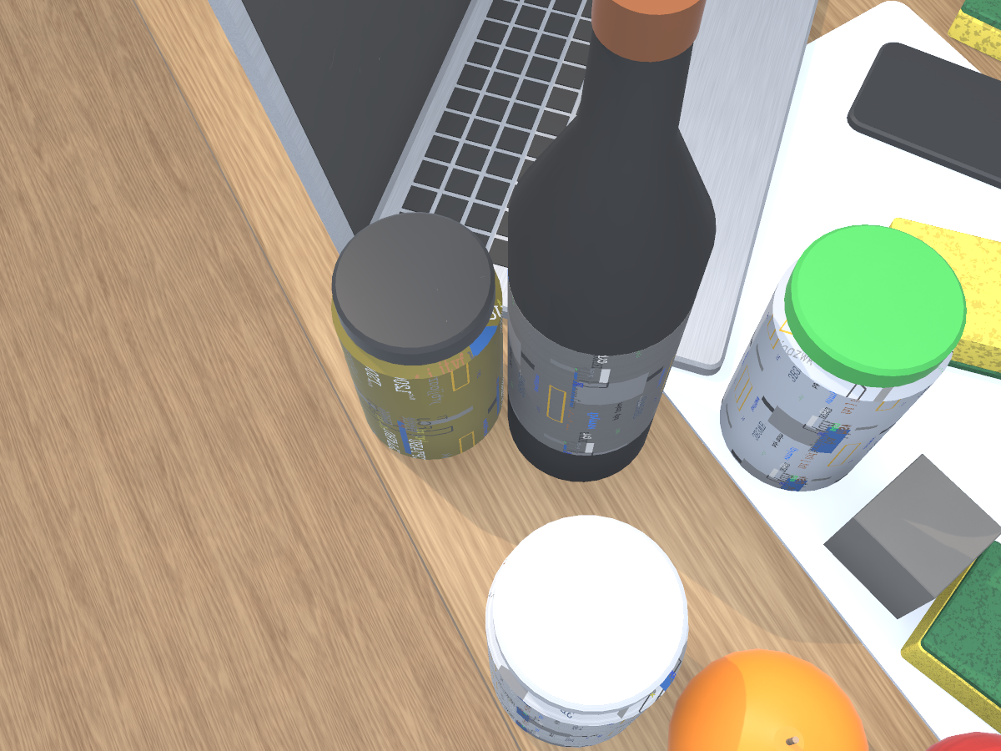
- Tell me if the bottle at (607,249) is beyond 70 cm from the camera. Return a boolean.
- false
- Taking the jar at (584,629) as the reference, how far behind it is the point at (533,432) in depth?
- about 11.9 cm
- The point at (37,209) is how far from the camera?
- about 137.6 cm
